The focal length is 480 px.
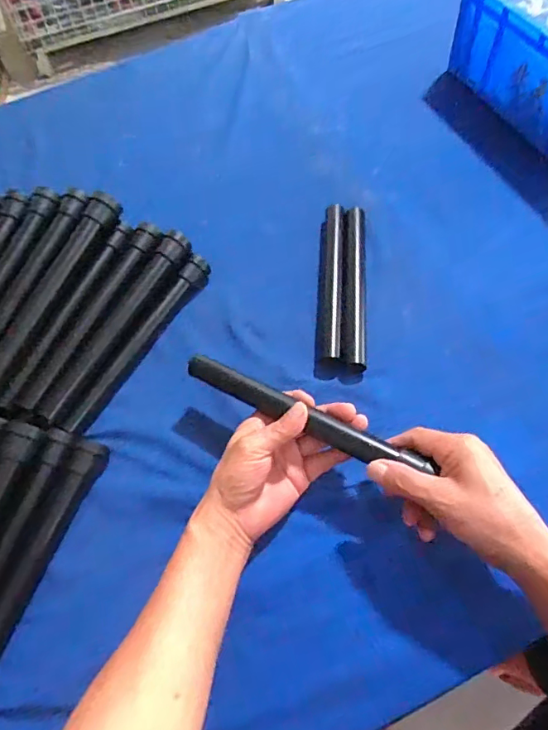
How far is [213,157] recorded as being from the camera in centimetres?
65.8

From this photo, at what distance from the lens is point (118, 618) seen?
449 mm

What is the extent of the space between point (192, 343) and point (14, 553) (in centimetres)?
26.5

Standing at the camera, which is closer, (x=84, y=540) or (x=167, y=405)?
(x=84, y=540)

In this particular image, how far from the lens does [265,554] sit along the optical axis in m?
0.438

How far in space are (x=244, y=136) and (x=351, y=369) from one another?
1.261 feet

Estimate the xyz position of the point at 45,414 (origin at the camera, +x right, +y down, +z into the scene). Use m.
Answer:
(-0.227, 0.049, 0.479)

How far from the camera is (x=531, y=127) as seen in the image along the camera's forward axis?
24.76 inches

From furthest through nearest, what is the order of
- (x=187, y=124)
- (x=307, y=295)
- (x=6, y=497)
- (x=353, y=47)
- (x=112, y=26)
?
(x=112, y=26) > (x=353, y=47) > (x=187, y=124) > (x=307, y=295) > (x=6, y=497)

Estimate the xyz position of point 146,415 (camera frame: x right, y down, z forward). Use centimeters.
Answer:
(-13.4, 5.3, 50.7)

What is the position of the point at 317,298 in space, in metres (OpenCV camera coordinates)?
(0.050, -0.076, 0.551)

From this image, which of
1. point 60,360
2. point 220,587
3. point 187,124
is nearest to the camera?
point 220,587

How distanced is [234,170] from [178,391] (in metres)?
0.318

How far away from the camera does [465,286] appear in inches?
20.66

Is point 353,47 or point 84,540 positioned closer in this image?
point 84,540

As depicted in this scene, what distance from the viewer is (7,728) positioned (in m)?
0.398

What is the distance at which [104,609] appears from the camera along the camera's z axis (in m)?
0.450

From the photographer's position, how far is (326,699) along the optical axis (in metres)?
0.391

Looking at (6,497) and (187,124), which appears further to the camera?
(187,124)

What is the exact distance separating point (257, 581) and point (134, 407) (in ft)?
0.704

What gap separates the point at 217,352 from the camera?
539 millimetres

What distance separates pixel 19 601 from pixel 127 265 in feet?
1.134

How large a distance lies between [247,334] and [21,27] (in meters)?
1.894
